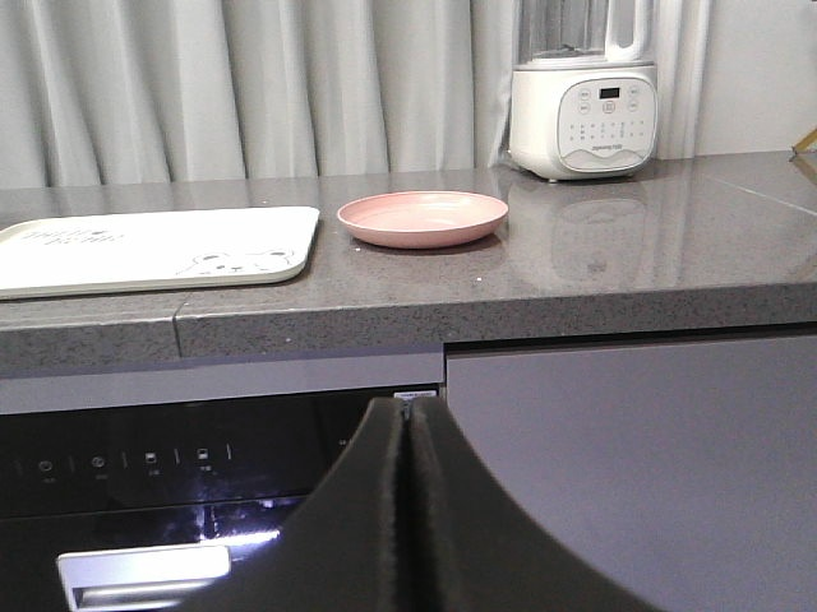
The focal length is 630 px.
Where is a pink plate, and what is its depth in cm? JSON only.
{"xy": [410, 219], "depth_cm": 78.2}
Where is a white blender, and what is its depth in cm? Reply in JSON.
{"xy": [582, 96], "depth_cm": 91.4}
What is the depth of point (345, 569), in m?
0.07
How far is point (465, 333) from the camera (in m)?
0.56
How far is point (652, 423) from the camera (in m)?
0.61
